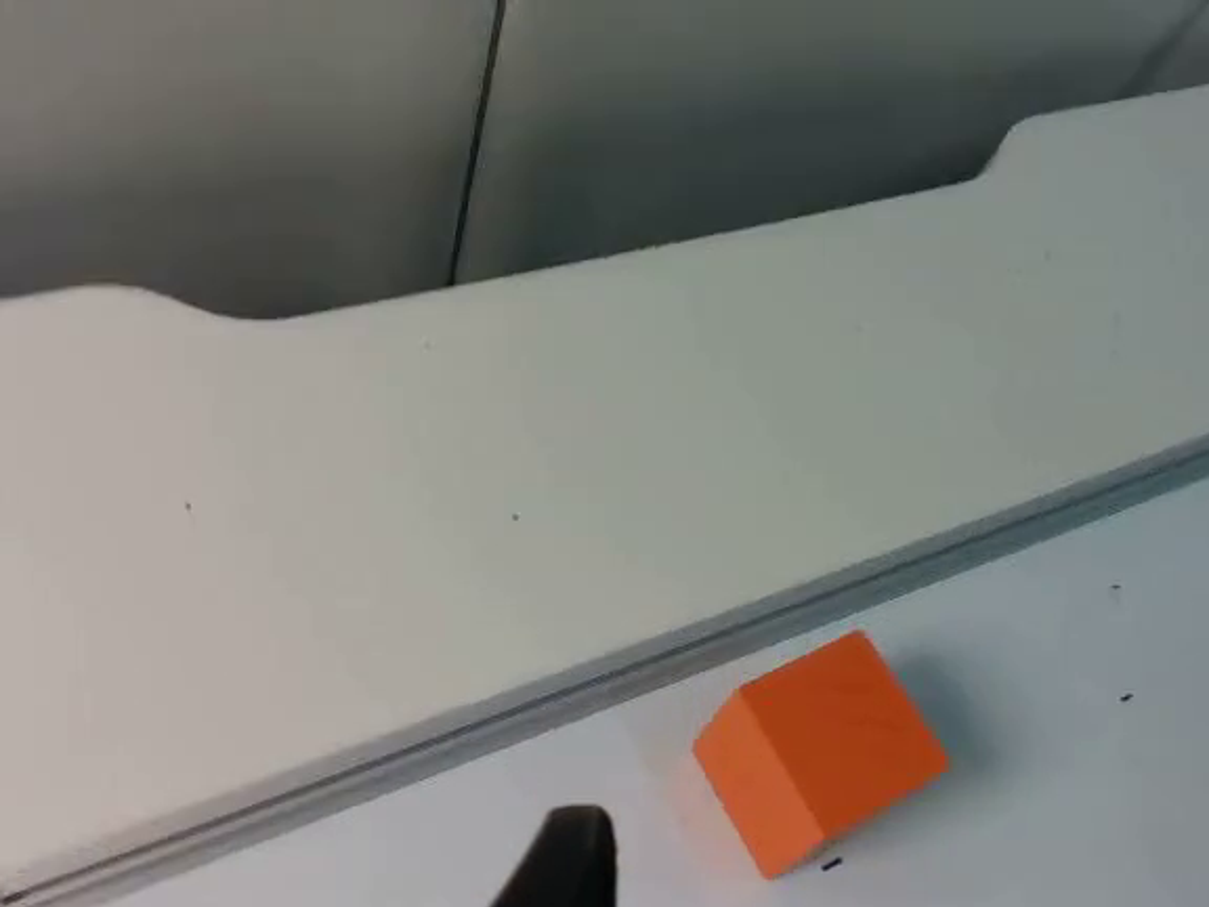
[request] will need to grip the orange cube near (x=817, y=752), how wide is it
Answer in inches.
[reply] Roughly 2.7 inches.
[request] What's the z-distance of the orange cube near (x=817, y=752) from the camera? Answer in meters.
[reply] Roughly 0.377 meters.
